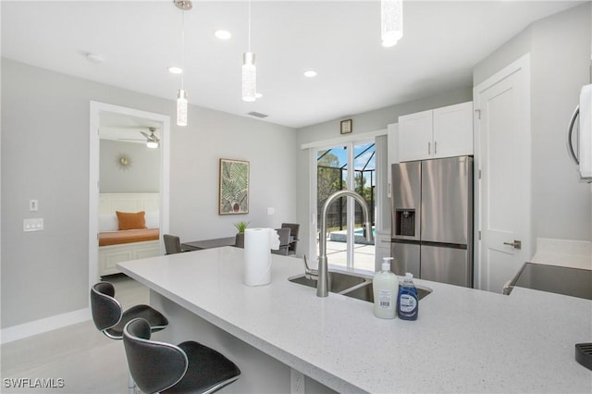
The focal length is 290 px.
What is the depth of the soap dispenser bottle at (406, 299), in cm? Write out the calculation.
Edge pixels: (408, 272), (407, 320)
True span ≈ 16.7 cm
Span in the image = sqrt((408 - 407)^2 + (320 - 272)^2) = 48 px
Depth = focal length * true span / span in the image = 290 * 16.7 / 48 = 100.9 cm
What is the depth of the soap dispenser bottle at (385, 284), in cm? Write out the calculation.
Edge pixels: (385, 257), (385, 319)
True span ≈ 22.0 cm
Span in the image = 319 - 257 = 62 px
Depth = focal length * true span / span in the image = 290 * 22.0 / 62 = 102.9 cm
